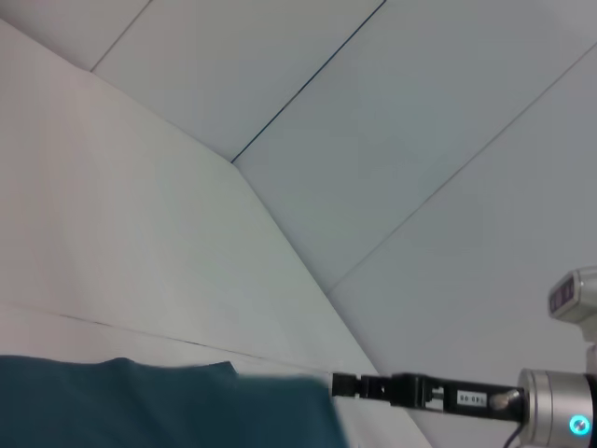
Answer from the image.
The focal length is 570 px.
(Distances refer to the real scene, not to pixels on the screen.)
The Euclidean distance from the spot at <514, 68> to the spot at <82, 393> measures 836 millimetres.
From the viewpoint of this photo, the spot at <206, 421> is 460 millimetres away.
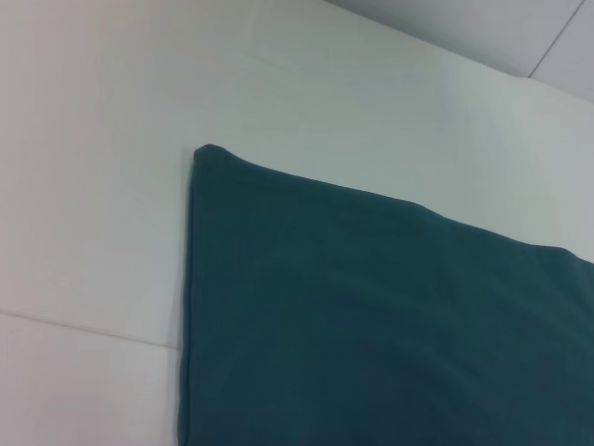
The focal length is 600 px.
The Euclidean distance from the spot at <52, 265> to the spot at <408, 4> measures 595 millimetres.
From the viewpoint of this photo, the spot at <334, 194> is 446 millimetres away.
